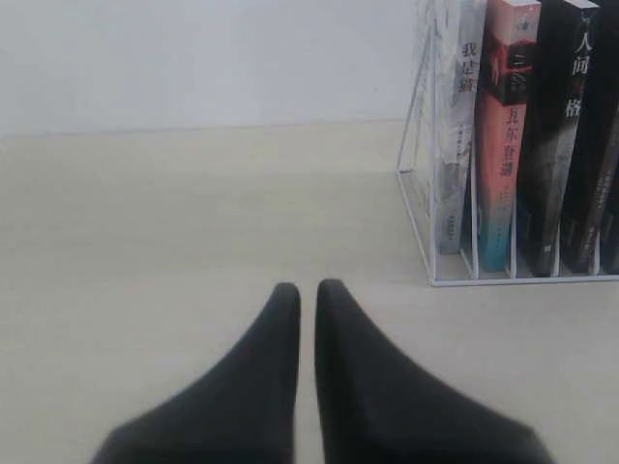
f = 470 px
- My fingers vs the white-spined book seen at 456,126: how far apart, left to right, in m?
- My estimate is 0.109 meters right.
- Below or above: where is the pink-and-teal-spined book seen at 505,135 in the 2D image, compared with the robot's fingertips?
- The pink-and-teal-spined book seen at 505,135 appears above the robot's fingertips in the 2D image.
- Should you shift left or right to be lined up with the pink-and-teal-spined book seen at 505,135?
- Right, I think.
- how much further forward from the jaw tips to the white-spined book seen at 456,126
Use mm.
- Roughly 255 millimeters.
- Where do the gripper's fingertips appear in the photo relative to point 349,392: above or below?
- In the photo, the gripper's fingertips are above point 349,392.
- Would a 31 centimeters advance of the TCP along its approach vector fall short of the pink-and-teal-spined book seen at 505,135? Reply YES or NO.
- NO
